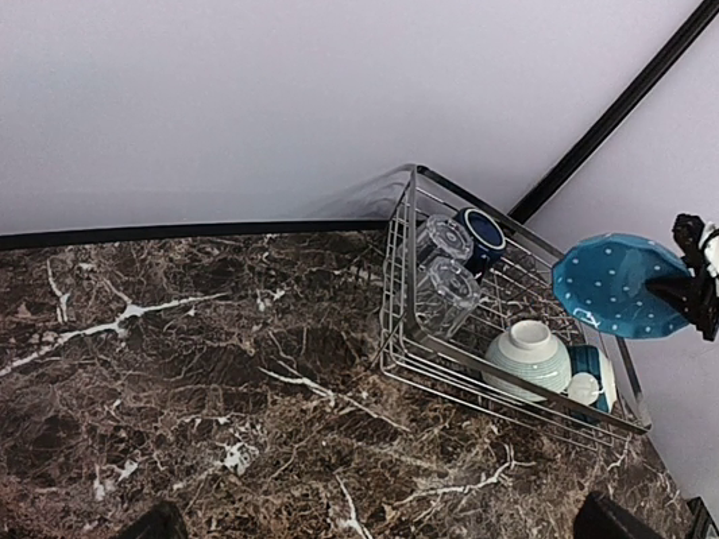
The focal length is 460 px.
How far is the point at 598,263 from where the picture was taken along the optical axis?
493 mm

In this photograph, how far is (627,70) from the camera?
69.6 centimetres

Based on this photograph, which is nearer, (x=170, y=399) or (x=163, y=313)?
(x=170, y=399)

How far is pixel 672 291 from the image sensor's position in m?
0.438

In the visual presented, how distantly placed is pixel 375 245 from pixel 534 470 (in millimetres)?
370

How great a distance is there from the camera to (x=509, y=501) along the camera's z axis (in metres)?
0.462

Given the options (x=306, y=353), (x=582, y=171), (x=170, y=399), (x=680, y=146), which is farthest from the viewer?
(x=582, y=171)

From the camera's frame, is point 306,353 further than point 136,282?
Yes

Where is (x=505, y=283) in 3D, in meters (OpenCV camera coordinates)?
(0.248, 0.023, 0.762)

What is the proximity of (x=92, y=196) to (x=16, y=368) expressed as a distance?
18.8 cm

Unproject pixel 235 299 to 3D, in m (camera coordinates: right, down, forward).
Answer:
(-0.127, 0.031, 0.464)

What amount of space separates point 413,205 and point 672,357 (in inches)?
24.36

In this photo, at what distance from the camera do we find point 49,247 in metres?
0.379

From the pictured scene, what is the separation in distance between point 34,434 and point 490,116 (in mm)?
664

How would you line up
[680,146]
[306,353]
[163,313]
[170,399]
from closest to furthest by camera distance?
[170,399] → [163,313] → [306,353] → [680,146]

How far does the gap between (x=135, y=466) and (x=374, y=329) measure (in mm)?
311

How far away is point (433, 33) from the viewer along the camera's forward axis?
45.6 cm

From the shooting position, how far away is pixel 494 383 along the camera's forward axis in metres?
0.511

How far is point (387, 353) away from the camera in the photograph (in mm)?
523

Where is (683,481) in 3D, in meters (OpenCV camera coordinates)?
(0.655, 0.426, 0.707)

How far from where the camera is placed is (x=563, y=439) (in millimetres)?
579

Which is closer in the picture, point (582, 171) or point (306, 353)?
point (306, 353)

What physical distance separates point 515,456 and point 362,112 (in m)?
0.451
